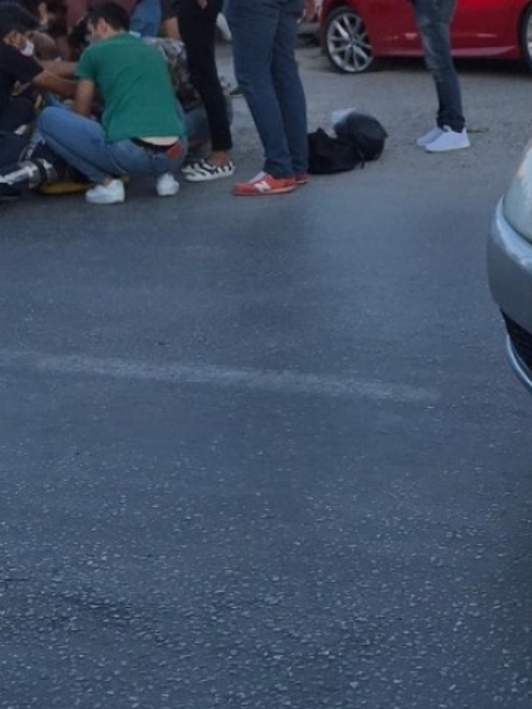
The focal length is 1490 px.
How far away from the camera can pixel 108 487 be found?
3.88 meters

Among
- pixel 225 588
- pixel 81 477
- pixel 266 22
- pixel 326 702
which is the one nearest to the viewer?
pixel 326 702

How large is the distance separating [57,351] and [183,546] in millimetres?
1812

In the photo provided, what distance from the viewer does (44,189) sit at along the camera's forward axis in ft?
26.0

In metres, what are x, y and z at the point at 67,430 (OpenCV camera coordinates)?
(-0.57, 0.22, 4.36)

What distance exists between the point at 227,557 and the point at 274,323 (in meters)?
1.95

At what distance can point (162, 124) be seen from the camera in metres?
7.54

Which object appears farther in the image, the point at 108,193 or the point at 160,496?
the point at 108,193

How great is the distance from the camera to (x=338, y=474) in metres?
3.81

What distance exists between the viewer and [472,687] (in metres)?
2.73

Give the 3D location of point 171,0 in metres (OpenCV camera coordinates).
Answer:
(-0.52, -1.95, 8.17)

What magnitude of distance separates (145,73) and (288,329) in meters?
2.69

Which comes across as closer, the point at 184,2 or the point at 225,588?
the point at 225,588

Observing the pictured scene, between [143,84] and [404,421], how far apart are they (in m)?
3.77

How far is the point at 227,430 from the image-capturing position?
13.9 ft

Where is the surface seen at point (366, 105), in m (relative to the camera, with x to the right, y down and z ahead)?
(0.69, -1.73, 10.25)

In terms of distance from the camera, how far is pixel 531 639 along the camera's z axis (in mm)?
2885

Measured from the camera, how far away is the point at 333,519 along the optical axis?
3537 mm

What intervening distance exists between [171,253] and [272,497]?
2.91m

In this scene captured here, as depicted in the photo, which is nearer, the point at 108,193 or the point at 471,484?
the point at 471,484

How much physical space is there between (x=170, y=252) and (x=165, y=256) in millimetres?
74

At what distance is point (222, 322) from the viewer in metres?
5.35

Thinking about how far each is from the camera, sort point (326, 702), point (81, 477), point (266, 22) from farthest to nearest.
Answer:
point (266, 22) → point (81, 477) → point (326, 702)
